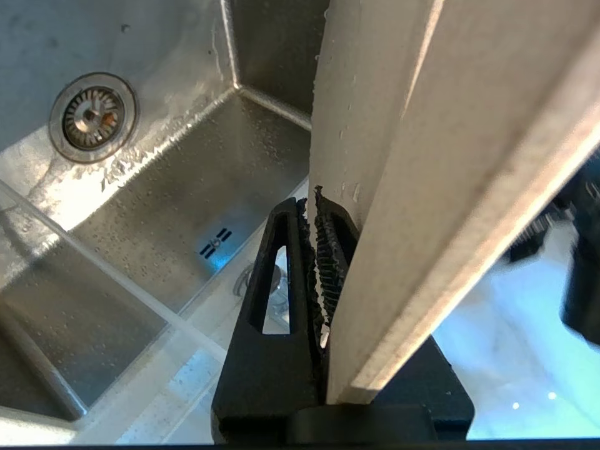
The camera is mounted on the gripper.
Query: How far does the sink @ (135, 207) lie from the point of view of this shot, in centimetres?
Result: about 54.8 centimetres
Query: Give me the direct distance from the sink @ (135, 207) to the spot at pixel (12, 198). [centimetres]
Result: about 14.9 centimetres
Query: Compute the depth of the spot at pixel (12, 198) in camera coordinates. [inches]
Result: about 17.3 inches
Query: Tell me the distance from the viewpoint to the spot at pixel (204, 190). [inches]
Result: about 22.4 inches
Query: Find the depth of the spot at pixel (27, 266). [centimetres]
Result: about 49.3 centimetres
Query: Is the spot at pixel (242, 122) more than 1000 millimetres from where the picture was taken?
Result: no
